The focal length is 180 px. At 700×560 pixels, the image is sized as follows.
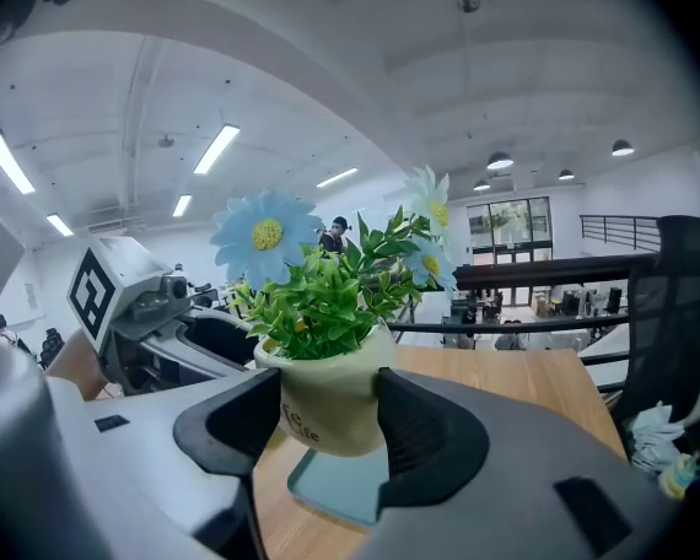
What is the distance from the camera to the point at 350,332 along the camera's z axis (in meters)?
0.095

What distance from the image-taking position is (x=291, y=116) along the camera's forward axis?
2.536 metres

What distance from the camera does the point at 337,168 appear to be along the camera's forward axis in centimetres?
468.3

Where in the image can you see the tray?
[343, 484]

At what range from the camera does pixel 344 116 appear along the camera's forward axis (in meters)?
1.168

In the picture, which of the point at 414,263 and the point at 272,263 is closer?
the point at 272,263

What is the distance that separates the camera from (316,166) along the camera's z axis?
15.249 ft

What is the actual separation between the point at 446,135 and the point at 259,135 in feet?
13.412

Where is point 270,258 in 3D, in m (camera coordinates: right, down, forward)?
(-0.036, -0.010, 0.079)

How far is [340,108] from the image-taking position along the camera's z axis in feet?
3.526

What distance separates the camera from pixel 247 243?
0.257 ft

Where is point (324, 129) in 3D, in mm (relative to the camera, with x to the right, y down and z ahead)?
(-463, -3106, 3184)

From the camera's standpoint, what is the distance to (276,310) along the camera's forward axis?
0.093 metres

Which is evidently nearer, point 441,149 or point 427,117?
point 427,117

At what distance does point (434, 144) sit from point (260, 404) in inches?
217.65

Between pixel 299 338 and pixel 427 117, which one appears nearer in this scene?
pixel 299 338

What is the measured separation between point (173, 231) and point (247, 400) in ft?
20.219

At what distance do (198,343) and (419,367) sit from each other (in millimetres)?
599

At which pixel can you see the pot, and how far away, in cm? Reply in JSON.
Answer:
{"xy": [329, 403], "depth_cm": 8.7}
